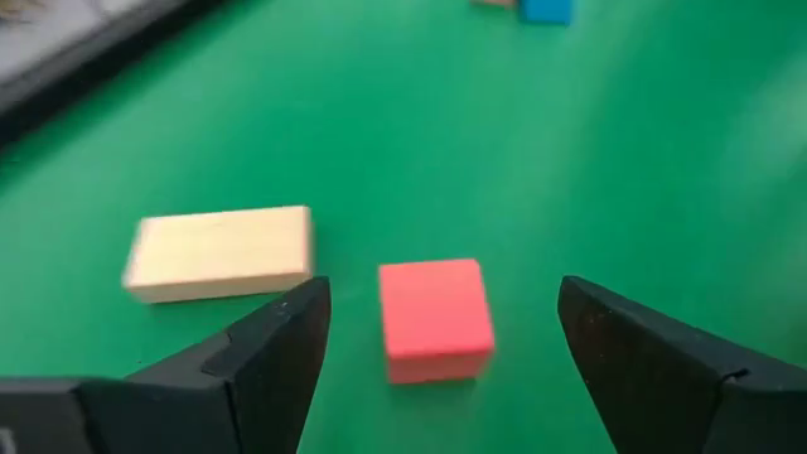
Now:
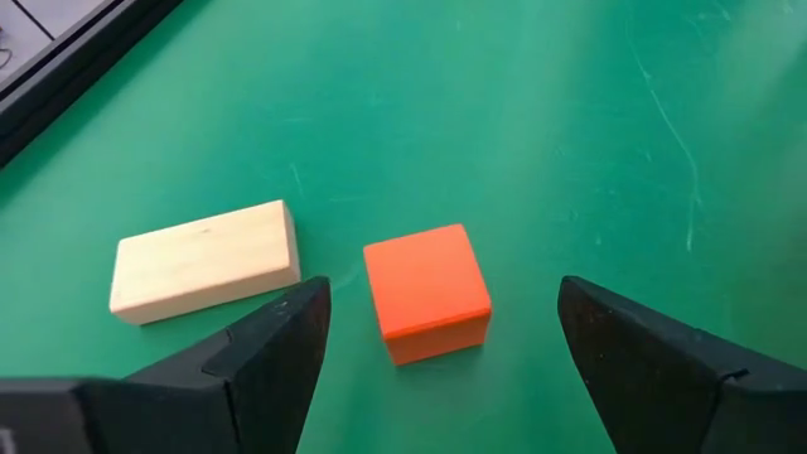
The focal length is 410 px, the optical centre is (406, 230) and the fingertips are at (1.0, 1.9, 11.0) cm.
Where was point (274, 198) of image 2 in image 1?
[295, 202]
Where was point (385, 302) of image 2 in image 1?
[393, 322]
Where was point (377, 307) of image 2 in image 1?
[386, 326]
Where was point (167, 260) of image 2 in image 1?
[186, 246]
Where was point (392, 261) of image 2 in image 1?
[406, 285]
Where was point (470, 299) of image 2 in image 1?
[474, 331]
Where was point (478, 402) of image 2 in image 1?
[471, 430]
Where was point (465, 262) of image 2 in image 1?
[475, 297]
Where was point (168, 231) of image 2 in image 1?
[191, 218]
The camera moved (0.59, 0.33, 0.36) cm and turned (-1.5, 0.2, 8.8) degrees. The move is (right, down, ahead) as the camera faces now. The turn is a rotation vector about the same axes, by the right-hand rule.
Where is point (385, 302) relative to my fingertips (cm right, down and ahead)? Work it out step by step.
Same point in image 1: (393, 322)
Lens distortion: small
Corrected for the turn = (393, 322) rotated by (1.5, -0.2, -8.8) degrees = (405, 312)
Disparity in x = 405 - 385 = 20 px
Pixels from centre = 405 - 406 = -1 px
Depth = (focal length × move right - pixels from centre × move ahead) / disparity = (410 × 0.59 - (-1) × 0.36) / 20 = (241.9 - (-0.36)) / 20 = 242.26 / 20 = 12.1 cm
Right of the camera = (x - centre x) × depth / focal length = (385 - 406) × 12.1 / 410 = -0.6 cm
Down from the camera = (y - centre y) × depth / focal length = (302 - 230) × 12.1 / 410 = 2.1 cm
From the fingertips = (right, down, depth) - fingertips = (-0.6, 2.1, 12.1) - (1.0, 1.9, 11.0) = (-1.6, 0.2, 1.1) cm
Between the fingers? maybe
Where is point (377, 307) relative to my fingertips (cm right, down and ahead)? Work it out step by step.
Same point in image 1: (386, 326)
Lens distortion: small
Corrected for the turn = (386, 326) rotated by (1.5, -0.2, -8.8) degrees = (399, 317)
Disparity in x = 399 - 377 = 22 px
Pixels from centre = 399 - 406 = -7 px
Depth = (focal length × move right - pixels from centre × move ahead) / disparity = (410 × 0.59 - (-7) × 0.36) / 22 = (241.9 - (-2.52)) / 22 = 244.42 / 22 = 11.1 cm
Right of the camera = (x - centre x) × depth / focal length = (377 - 406) × 11.1 / 410 = -0.8 cm
Down from the camera = (y - centre y) × depth / focal length = (307 - 230) × 11.1 / 410 = 2.1 cm
From the fingertips = (right, down, depth) - fingertips = (-0.8, 2.1, 11.1) - (1.0, 1.9, 11.0) = (-1.8, 0.2, 0.1) cm
Between the fingers? yes
